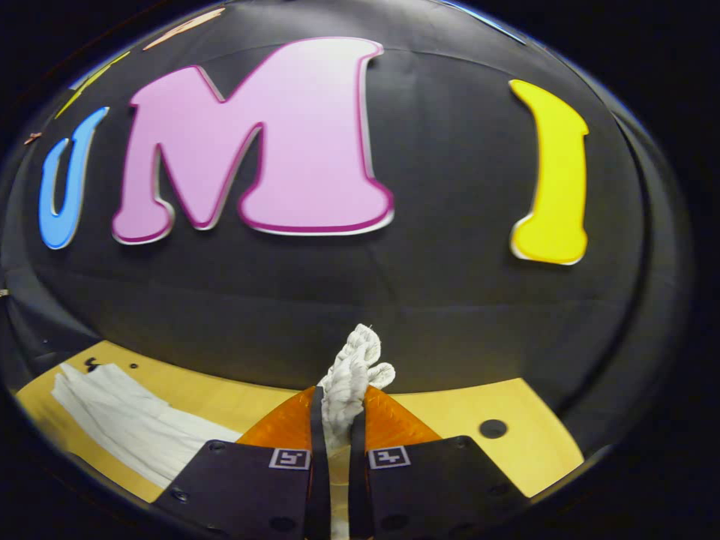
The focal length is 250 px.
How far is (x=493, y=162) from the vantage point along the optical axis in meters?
0.223

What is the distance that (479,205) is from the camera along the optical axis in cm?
25.1

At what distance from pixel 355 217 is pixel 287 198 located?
0.074m

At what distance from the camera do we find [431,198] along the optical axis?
24.6 centimetres

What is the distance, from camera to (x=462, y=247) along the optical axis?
27.7cm

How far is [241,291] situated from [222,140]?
0.216m

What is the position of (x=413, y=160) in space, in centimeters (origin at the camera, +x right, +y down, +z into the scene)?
(5.9, -12.8, 22.3)

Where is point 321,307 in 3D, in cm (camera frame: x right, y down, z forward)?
(-5.0, 5.5, 30.5)

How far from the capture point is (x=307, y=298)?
0.981ft

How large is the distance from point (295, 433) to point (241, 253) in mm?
247

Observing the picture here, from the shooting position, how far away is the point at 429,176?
0.765ft

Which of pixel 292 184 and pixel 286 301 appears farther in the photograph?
pixel 286 301

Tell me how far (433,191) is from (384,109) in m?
0.113

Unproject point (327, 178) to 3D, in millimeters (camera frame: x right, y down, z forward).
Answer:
(-30, -103, 221)

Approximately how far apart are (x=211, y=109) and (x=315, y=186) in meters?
0.161

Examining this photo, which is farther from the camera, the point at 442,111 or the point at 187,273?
the point at 187,273

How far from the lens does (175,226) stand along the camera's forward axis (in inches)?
9.11

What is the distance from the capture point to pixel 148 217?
0.706 feet

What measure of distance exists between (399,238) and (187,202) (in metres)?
0.250

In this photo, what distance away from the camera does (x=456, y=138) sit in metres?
0.210
